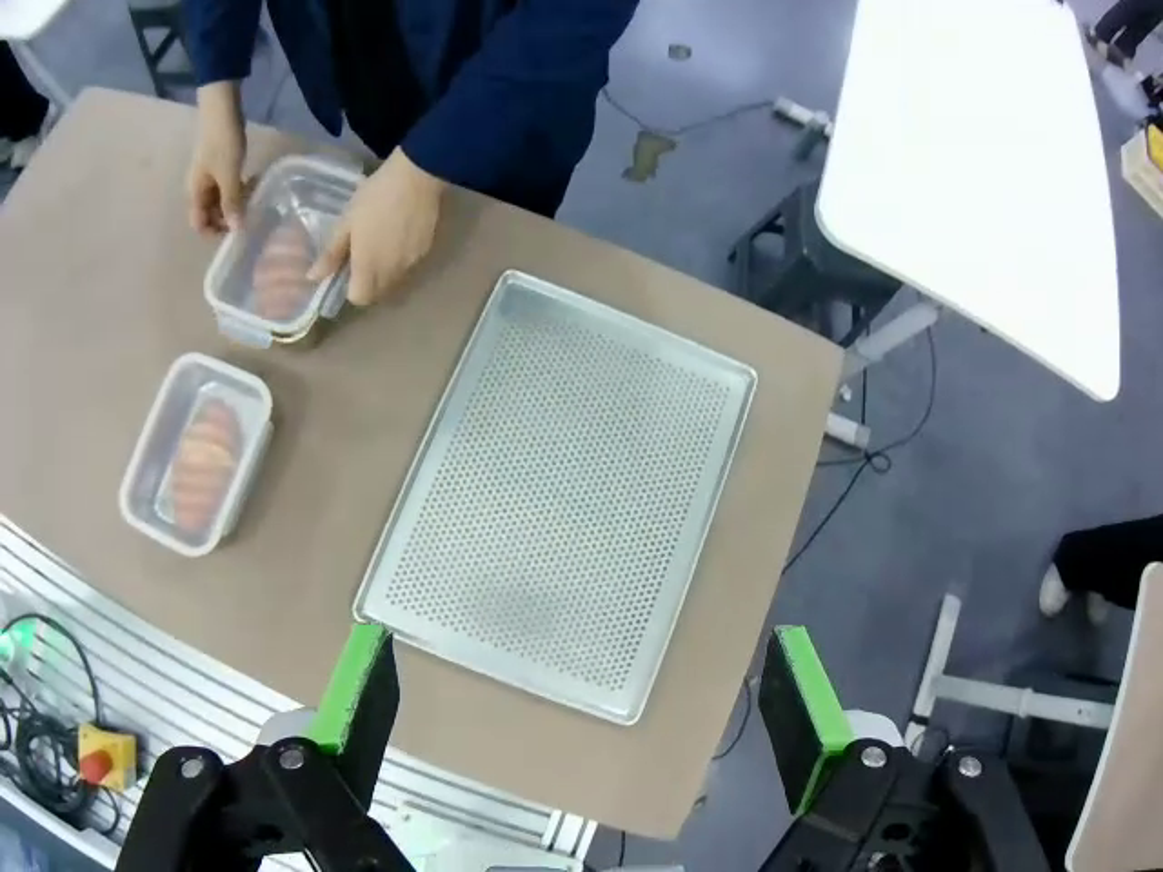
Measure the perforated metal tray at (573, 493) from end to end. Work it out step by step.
Actual size ≈ 40.9 cm
Endpoints: (490, 676), (634, 316)
Apparent size = √((634 - 490)² + (676 - 316)²) = 388 px
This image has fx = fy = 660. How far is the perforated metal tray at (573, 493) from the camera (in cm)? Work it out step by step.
Distance = focal length × actual size / apparent size = 660 × 40.9 / 388 = 69.6 cm
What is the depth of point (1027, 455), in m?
1.759
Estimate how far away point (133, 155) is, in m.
0.687
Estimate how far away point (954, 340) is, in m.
1.787
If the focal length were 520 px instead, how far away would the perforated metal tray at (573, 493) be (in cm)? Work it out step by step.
Distance = focal length × actual size / apparent size = 520 × 40.9 / 388 = 54.8 cm
